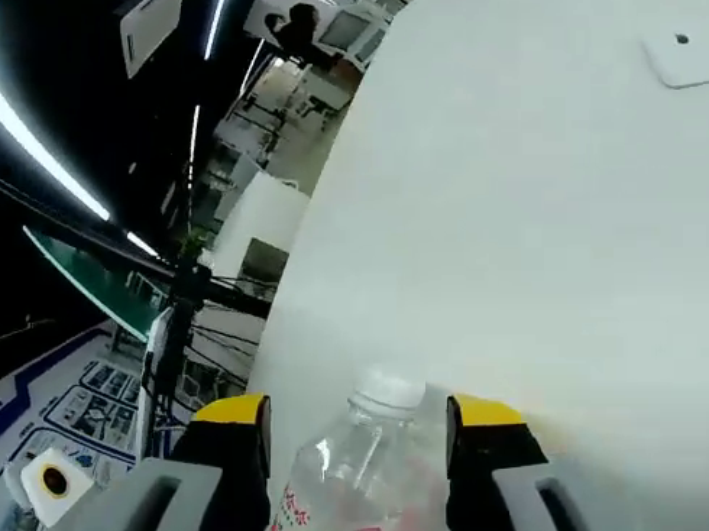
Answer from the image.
Which has the larger distance to the camera, the bottle near (350, 502) or the spot at (248, 83)? The spot at (248, 83).
Please report the distance between the lens and the spot at (350, 494). 10.3 cm.
quick check: the spot at (559, 168) or the spot at (307, 381) closer to cam? The spot at (559, 168).
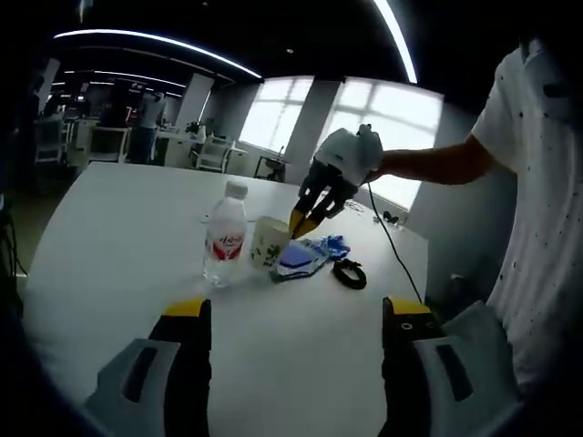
Which has the larger distance to the camera, the spot at (362, 87) or the cream paper cup near (269, 242)? The spot at (362, 87).
Please report the distance between the lens and the spot at (390, 106). 225.2 cm.
quick check: the spot at (352, 261) or the spot at (297, 318) closer to cam? The spot at (297, 318).
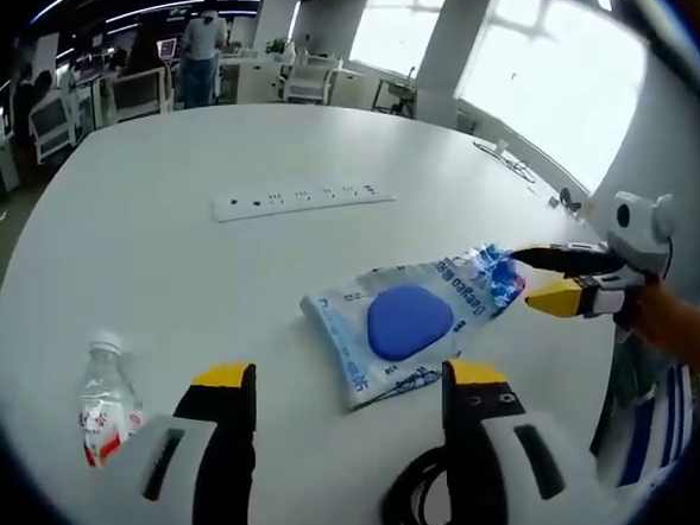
Which has the larger distance to the camera, the spot at (172, 350) or the white power strip near (301, 198)? The white power strip near (301, 198).
Please report the distance between the lens and the spot at (251, 51). 263.6 cm.
quick check: the spot at (384, 232) or the white table near (176, 139) closer to cam? The spot at (384, 232).
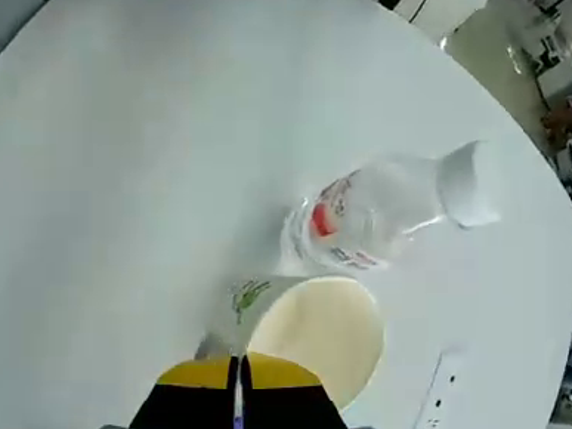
Which has the larger distance to the camera, the spot at (460, 301) or the spot at (144, 102)? The spot at (460, 301).
Please report the distance between the lens and the spot at (48, 234). 18.4 cm.
quick check: the spot at (296, 222) or the spot at (296, 133) closer to cam? The spot at (296, 222).
